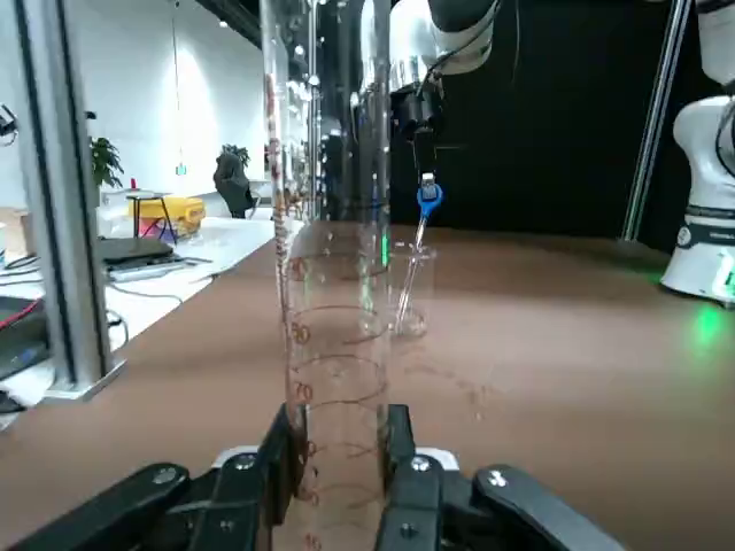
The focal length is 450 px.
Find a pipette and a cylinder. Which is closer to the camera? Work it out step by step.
Pipette: pixel (430, 195), depth ≈ 66.9 cm
Cylinder: pixel (325, 46), depth ≈ 9.7 cm
Depths: 9.7 < 66.9
Closer to the camera: cylinder
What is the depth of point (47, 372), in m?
0.496
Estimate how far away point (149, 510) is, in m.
0.094
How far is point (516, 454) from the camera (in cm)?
39.8
